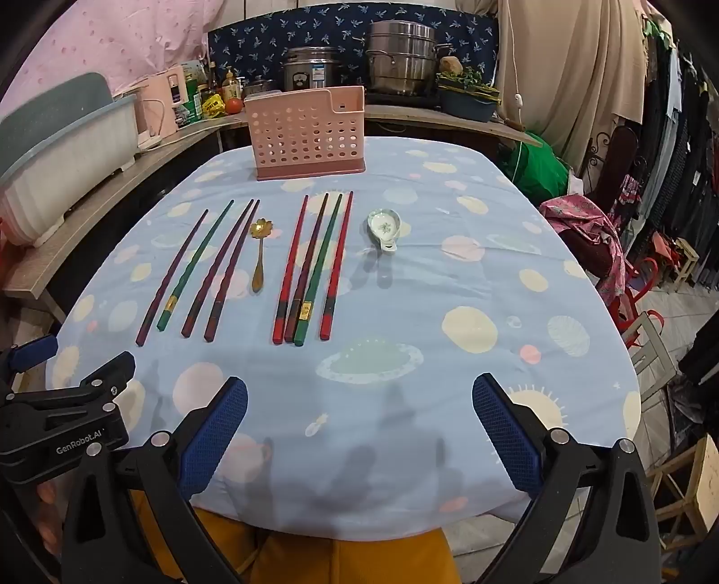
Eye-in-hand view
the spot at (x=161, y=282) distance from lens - 0.257 meters
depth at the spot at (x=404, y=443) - 0.157 meters
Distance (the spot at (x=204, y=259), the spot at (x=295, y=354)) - 0.175 meters
